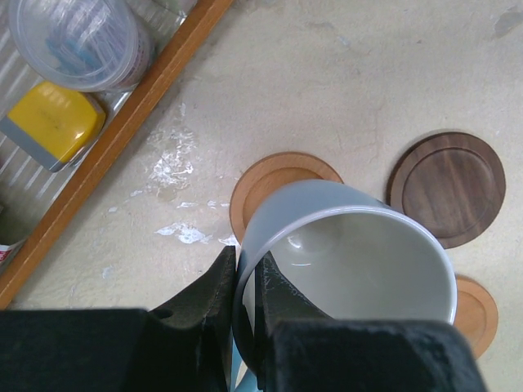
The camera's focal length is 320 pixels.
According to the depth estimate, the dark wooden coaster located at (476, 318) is 26.2 centimeters from the camera.
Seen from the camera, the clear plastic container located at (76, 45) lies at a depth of 17.3 centimeters.
